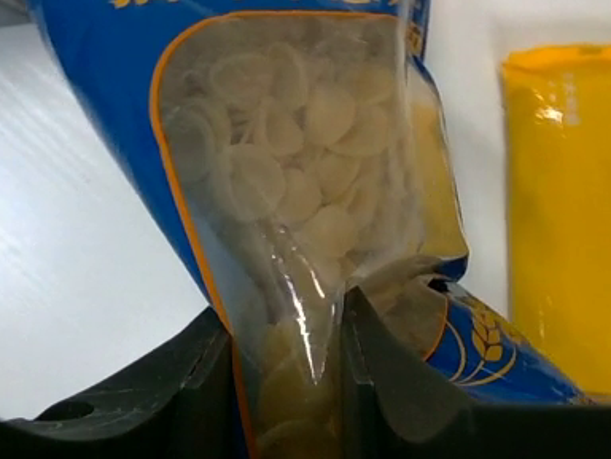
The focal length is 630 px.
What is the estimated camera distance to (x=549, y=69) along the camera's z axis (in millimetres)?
263

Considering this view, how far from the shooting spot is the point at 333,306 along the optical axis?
129 millimetres

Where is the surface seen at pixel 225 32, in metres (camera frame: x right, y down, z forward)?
(-0.017, -0.042, 0.133)

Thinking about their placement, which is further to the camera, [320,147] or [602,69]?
[602,69]

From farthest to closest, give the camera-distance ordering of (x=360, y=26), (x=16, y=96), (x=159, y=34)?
1. (x=16, y=96)
2. (x=360, y=26)
3. (x=159, y=34)

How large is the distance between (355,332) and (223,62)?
63mm

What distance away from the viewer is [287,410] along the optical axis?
0.118 metres

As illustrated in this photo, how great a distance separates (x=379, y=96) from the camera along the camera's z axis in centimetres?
15.3

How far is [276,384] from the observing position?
11.9cm

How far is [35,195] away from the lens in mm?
272

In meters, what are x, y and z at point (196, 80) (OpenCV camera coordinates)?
(-0.022, -0.031, 0.128)

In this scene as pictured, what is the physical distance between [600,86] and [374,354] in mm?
218

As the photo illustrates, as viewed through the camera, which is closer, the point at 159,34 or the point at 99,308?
the point at 159,34

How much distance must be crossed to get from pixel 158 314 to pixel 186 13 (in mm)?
184

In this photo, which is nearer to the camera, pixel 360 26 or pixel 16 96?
pixel 360 26

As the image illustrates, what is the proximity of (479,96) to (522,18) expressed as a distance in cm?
3.9

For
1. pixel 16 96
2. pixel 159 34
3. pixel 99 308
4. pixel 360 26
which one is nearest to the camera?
pixel 159 34

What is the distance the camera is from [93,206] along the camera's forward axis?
275mm

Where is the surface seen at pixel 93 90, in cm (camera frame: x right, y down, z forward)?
(-4.2, -2.8, 12.4)

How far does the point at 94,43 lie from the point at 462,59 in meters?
0.193

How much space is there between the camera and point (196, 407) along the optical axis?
3.28 inches

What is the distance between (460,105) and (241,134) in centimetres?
17.3

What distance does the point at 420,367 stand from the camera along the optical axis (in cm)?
9.3
